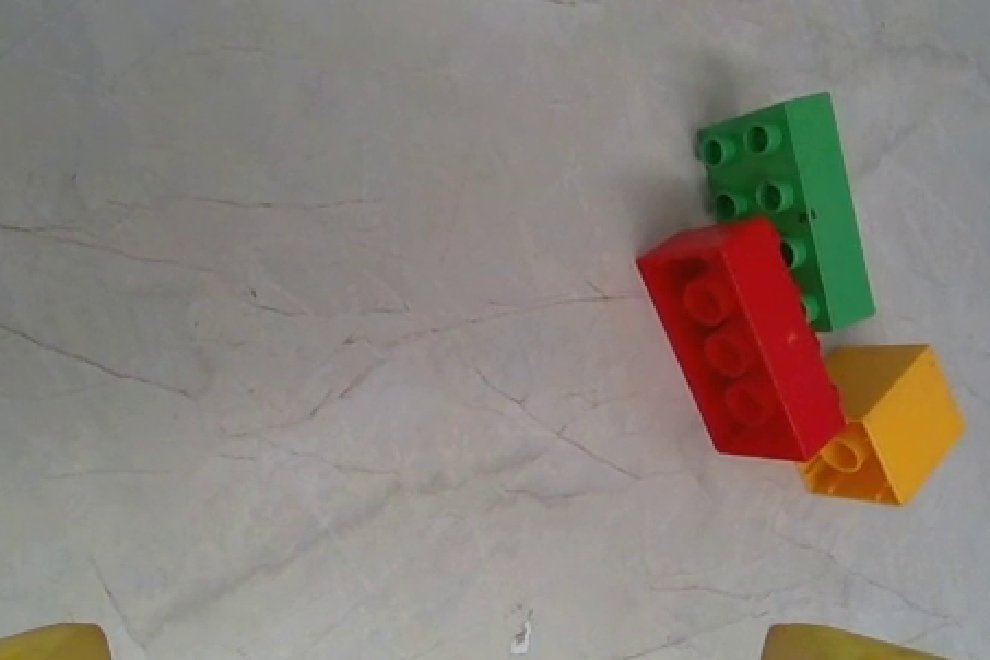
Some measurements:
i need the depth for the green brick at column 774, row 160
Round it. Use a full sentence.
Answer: Relative to the camera, the green brick at column 774, row 160 sits at a depth of 9 in.
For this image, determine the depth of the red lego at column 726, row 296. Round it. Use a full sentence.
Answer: The distance from the camera to the red lego at column 726, row 296 comes out to 9 in.
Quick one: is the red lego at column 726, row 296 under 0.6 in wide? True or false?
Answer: false
